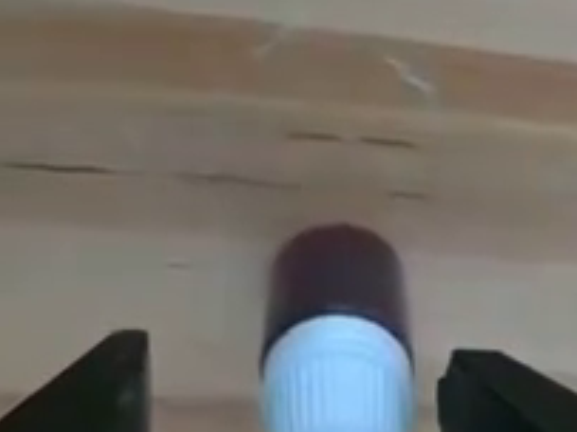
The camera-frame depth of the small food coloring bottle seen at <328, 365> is 11.6 cm.
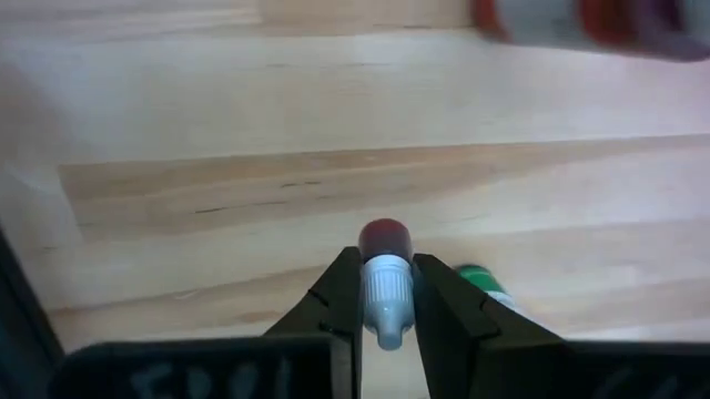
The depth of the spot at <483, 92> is 16.6 cm.
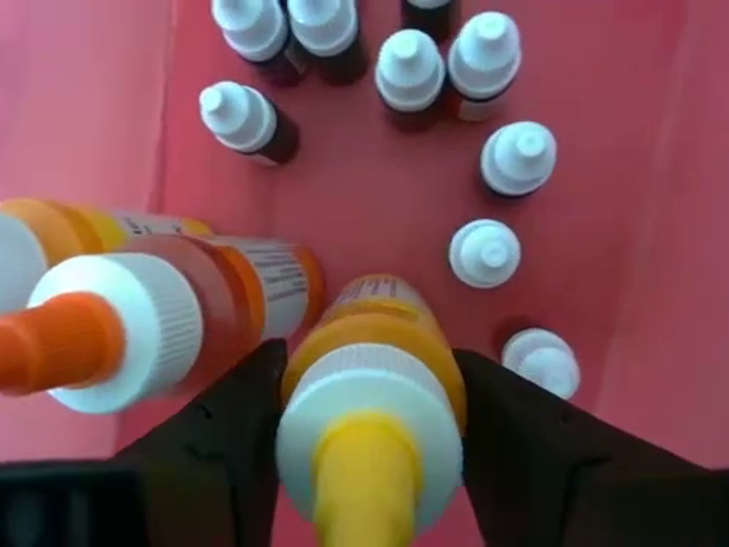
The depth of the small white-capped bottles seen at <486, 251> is 12.6 cm.
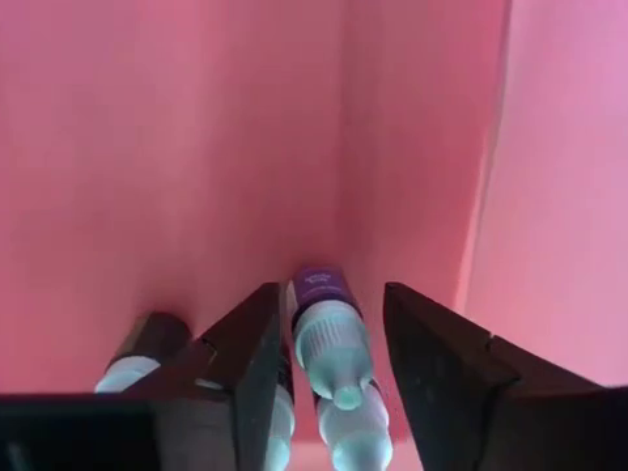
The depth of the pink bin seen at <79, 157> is 11.3 cm.
